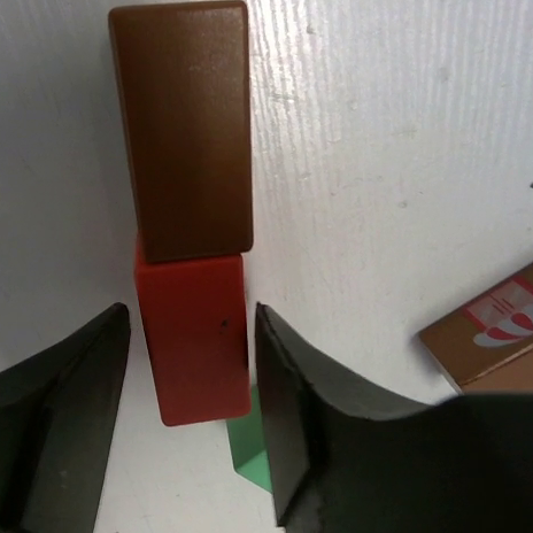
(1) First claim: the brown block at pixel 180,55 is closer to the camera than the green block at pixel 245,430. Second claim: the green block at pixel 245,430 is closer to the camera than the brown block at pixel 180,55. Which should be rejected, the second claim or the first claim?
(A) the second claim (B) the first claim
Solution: A
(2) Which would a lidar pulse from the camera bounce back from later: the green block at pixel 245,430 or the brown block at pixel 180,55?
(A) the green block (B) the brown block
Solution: A
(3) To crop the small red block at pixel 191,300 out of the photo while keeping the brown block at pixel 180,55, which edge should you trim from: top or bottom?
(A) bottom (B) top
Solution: A
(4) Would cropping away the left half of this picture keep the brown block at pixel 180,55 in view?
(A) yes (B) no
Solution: B
